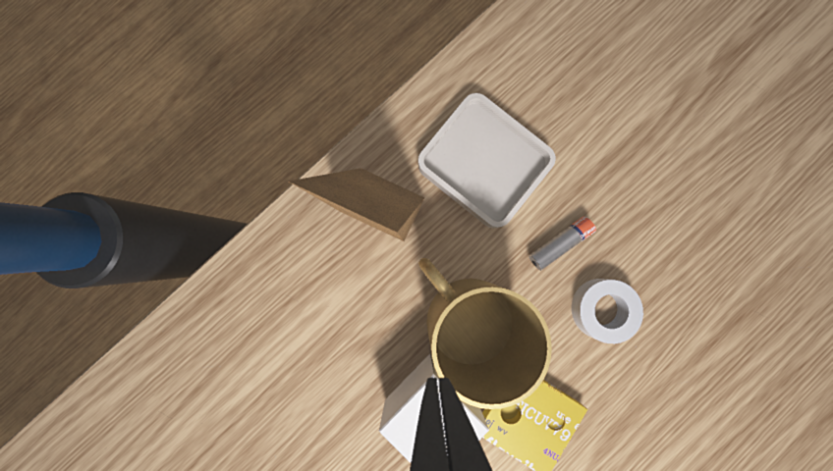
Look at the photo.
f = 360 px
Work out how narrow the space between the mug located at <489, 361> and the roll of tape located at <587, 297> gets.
~5.7 cm.
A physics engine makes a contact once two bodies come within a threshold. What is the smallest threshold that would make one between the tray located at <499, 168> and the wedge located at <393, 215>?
~1.6 cm.
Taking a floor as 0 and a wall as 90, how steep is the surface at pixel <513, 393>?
~89°.
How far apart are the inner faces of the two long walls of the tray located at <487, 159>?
~8.4 cm.
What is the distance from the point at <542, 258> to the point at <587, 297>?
~5.5 cm.
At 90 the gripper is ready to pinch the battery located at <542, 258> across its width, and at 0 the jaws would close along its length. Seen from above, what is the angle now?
~35°.
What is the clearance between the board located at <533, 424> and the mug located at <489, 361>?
~1.3 cm.
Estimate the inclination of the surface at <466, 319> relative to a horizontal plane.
~0°.
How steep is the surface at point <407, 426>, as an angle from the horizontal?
~0°.
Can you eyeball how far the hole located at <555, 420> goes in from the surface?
~0.4 cm.
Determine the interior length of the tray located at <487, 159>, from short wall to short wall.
~9.6 cm.
